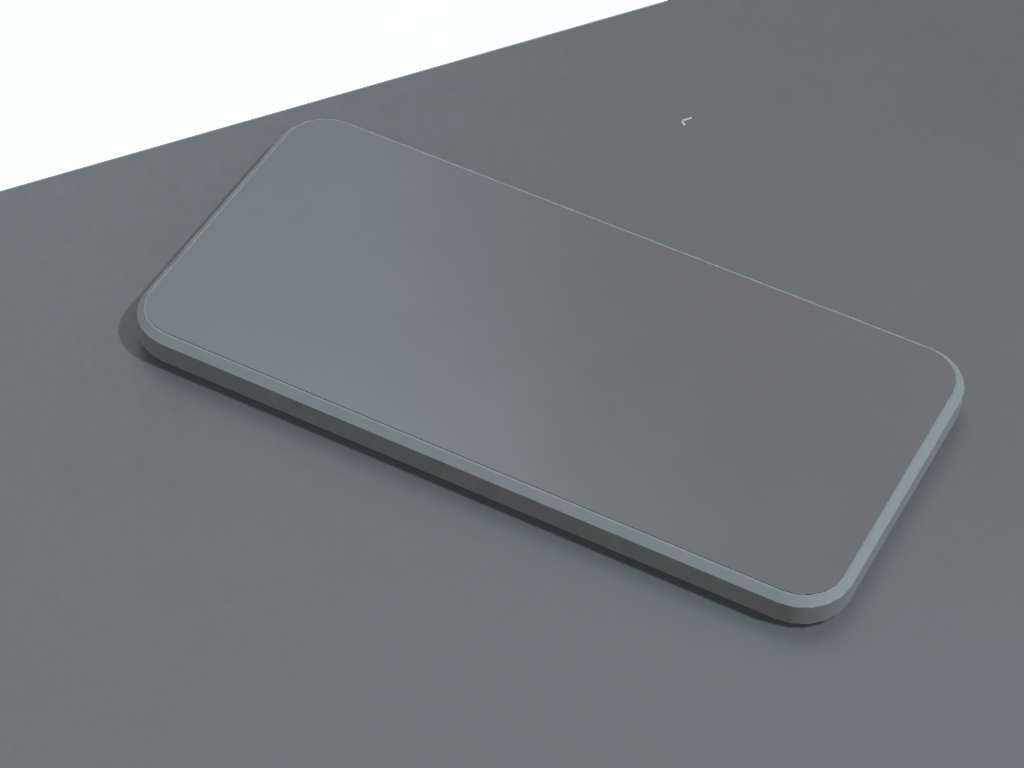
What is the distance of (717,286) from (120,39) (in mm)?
539

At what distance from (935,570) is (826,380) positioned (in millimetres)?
48

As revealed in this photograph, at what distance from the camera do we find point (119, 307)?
66.1 cm

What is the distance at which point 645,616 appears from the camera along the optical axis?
0.608 metres

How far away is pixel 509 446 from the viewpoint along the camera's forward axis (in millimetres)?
627

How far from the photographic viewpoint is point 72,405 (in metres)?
0.641

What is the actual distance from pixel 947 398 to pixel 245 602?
0.491 ft

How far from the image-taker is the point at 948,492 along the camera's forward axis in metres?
0.633

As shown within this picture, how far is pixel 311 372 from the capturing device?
2.095ft

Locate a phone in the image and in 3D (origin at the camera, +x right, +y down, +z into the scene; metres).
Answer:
(559, 366), at (0.010, -0.004, 0.642)

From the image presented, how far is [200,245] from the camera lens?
0.663 metres

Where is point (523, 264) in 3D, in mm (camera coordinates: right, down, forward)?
(2, -25, 662)

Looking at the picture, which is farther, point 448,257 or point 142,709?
point 448,257

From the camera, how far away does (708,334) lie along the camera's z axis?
650mm

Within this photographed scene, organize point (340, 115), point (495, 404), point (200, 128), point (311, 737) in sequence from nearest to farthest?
point (311, 737), point (495, 404), point (340, 115), point (200, 128)

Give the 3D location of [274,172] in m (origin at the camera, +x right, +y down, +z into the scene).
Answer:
(-0.052, -0.046, 0.679)

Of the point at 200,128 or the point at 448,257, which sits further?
the point at 200,128

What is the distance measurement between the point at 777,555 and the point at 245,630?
10.4cm
